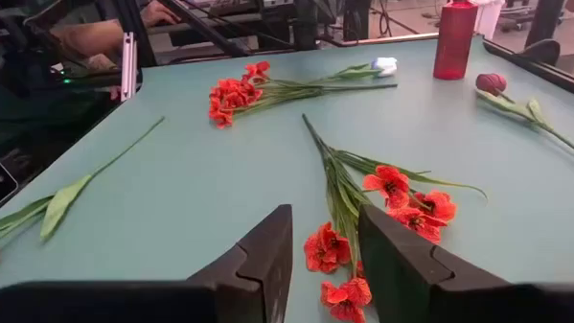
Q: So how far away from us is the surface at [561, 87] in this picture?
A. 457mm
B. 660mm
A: A
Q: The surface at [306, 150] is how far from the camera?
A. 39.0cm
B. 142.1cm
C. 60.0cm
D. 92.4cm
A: A
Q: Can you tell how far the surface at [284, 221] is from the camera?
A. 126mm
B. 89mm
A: B
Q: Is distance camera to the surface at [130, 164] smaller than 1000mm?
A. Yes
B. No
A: A
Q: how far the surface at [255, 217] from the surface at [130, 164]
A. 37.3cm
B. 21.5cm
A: B
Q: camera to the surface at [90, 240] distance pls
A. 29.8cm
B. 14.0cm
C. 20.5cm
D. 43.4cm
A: A
